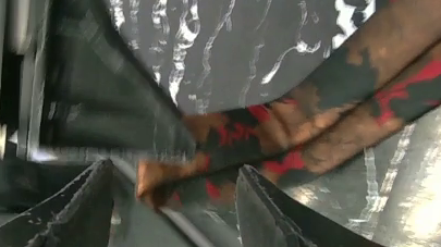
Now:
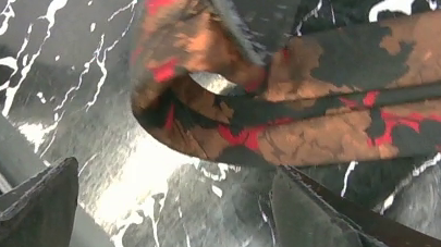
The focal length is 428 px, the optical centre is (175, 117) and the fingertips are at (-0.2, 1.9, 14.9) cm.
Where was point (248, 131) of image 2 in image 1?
[291, 155]
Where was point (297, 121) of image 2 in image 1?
[323, 132]
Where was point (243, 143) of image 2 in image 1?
[289, 166]
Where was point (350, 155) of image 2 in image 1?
[368, 139]
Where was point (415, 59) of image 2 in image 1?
[377, 59]
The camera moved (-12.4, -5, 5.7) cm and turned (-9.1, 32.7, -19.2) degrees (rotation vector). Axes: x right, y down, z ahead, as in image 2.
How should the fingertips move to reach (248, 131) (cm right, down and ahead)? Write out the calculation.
Same point in image 1: (291, 155)
Lens distortion: small
Without the rotation = (291, 155) rotated by (9.1, -32.7, 19.2) degrees = (36, 81)
Shift in x = 36 − 248 = -212 px
Pixels from centre = 36 − 175 = -139 px
Depth = (focal length × move right − pixels from centre × move ahead) ÷ shift = (428 × (-12.4) − (-139) × 5.7) ÷ (-212) = (-5307.2 − (-792.3)) ÷ (-212) = -4514.9 ÷ (-212) = 21.3 cm
Right of the camera = (x − centre x) × depth ÷ focal length = (248 − 175) × 21.3 ÷ 428 = 3.6 cm
Down from the camera = (y − centre y) × depth ÷ focal length = (131 − 117) × 21.3 ÷ 428 = 0.7 cm
From the fingertips = (right, down, depth) − fingertips = (3.6, 0.7, 21.3) − (-0.2, 1.9, 14.9) = (3.8, -1.2, 6.4) cm
Is that point where the fingertips would close? no
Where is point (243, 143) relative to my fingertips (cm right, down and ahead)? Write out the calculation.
Same point in image 1: (289, 166)
Lens distortion: small
Without the rotation = (289, 166) rotated by (9.1, -32.7, 19.2) degrees = (31, 90)
Shift in x = 31 − 243 = -212 px
Pixels from centre = 31 − 175 = -144 px
Depth = (focal length × move right − pixels from centre × move ahead) ÷ shift = (428 × (-12.4) − (-144) × 5.7) ÷ (-212) = (-5307.2 − (-820.8)) ÷ (-212) = -4486.4 ÷ (-212) = 21.2 cm
Right of the camera = (x − centre x) × depth ÷ focal length = (243 − 175) × 21.2 ÷ 428 = 3.4 cm
Down from the camera = (y − centre y) × depth ÷ focal length = (143 − 117) × 21.2 ÷ 428 = 1.3 cm
From the fingertips = (right, down, depth) − fingertips = (3.4, 1.3, 21.2) − (-0.2, 1.9, 14.9) = (3.6, -0.6, 6.3) cm
Is that point where the fingertips would close? no
